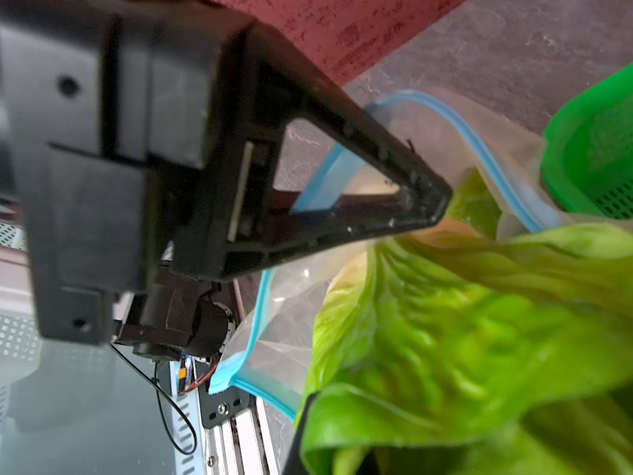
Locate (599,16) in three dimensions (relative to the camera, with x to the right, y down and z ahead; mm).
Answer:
(353, -257, 404)

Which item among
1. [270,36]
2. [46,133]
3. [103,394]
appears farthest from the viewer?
[103,394]

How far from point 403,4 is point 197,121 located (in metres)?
0.607

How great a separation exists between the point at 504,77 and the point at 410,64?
138 millimetres

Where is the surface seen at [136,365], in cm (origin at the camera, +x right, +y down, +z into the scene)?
(-26.0, 17.1, 50.3)

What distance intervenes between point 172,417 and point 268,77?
47.4 cm

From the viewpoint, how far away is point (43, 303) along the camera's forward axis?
68mm

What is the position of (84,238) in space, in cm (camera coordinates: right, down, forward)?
(-4.1, 0.0, 6.1)

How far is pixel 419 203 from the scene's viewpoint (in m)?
0.115

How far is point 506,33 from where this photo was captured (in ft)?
1.487

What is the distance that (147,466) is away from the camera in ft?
1.421

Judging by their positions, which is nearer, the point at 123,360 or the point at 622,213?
the point at 622,213

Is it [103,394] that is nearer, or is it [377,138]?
[377,138]

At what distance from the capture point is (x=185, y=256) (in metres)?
0.098

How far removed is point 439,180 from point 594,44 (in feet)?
1.486

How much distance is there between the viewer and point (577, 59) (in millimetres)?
394

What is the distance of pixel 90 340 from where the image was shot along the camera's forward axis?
0.074 meters

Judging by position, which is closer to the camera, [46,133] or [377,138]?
[46,133]

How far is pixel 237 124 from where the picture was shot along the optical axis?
0.079m

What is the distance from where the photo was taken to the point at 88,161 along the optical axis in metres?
0.054

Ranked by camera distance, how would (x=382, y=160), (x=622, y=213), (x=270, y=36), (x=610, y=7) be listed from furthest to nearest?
(x=610, y=7)
(x=622, y=213)
(x=382, y=160)
(x=270, y=36)

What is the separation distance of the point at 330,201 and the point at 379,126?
0.098 ft
